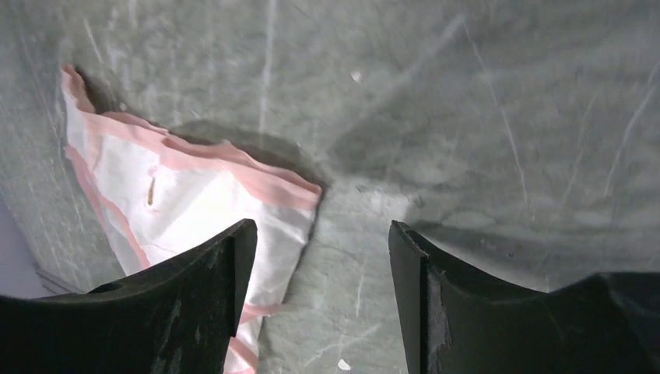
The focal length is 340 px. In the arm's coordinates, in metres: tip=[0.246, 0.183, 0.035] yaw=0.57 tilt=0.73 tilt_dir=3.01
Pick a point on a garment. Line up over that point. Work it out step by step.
Garment: at (170, 188)
Where the gripper would land: (352, 206)
Offset right in the image ≈ -0.137 m
Offset up in the image ≈ -0.019 m, ignoring height (the point only appears above the landing spot because of the viewpoint)
Image right, in the arm's axes = (cos(yaw), sin(yaw)) = (cos(0.57), sin(0.57)) = (0.842, 0.540)
Image up, in the arm's axes = (-sin(yaw), cos(yaw)) = (-0.540, 0.842)
Move = offset right × image right + offset up × image up = -0.137 × (0.842, 0.540) + (-0.019) × (-0.540, 0.842) = (-0.105, -0.090) m
New position = tip + move = (0.246, 0.183) + (-0.105, -0.090) = (0.141, 0.093) m
Distance to move = √((-0.105)² + (-0.090)²) = 0.138 m
Lined up already (within 0.02 m)? 0.138 ≥ 0.02, so no
